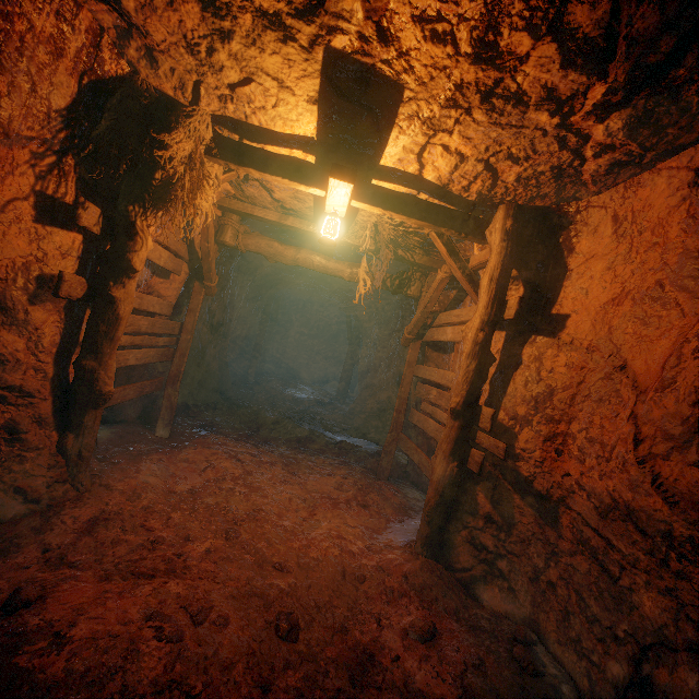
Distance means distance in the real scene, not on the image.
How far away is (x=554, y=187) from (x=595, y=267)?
0.96 meters

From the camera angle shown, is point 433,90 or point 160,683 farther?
point 433,90

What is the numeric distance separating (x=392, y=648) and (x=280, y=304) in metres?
16.7

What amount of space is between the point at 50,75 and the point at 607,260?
17.1ft

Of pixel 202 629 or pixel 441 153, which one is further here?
pixel 441 153

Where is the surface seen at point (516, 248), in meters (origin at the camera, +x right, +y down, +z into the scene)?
(1.97, -1.20, 4.14)

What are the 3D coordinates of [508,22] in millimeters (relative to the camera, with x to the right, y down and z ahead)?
(913, -1879, 2008)

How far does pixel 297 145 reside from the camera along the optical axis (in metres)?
4.22

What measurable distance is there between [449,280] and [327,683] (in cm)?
498

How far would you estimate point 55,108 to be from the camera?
2.98 meters

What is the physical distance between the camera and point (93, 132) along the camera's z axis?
3.39m

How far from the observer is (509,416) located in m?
3.91

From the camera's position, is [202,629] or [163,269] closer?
[202,629]

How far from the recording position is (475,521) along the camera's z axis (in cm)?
399

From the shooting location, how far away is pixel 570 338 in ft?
11.9

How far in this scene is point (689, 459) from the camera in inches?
85.6

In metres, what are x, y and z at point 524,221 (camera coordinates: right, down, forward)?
(2.13, -1.56, 4.24)

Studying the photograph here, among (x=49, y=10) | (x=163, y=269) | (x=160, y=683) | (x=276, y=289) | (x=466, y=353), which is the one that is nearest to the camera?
(x=160, y=683)

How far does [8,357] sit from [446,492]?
4593 mm

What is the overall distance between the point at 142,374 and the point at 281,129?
5.07m

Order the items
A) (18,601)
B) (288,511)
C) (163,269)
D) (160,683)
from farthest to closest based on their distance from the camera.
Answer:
(163,269) > (288,511) > (18,601) > (160,683)

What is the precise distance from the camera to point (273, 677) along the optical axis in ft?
7.52

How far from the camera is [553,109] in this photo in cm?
264
